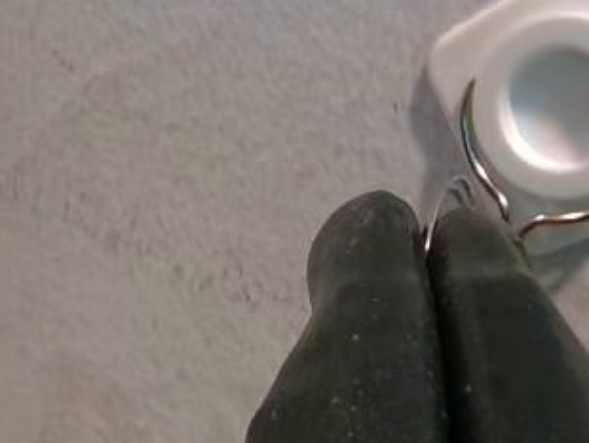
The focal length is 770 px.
Is the distance from the camera to the spot at 145,248 greater than the distance to the spot at 519,16?
Yes.

What's farther from the viewpoint: the spot at 350,231 or the spot at 415,423?
Between the spot at 350,231 and the spot at 415,423, the more distant from the lens is the spot at 350,231.

distance from camera to the spot at 456,234? [centimetres]
The depth of the spot at 456,234 is 9.4 centimeters.

depth check: the spot at 234,213 vs the spot at 145,348, which is farther
Ranking the spot at 234,213 and the spot at 145,348 by depth, the farther comes out as the spot at 145,348.

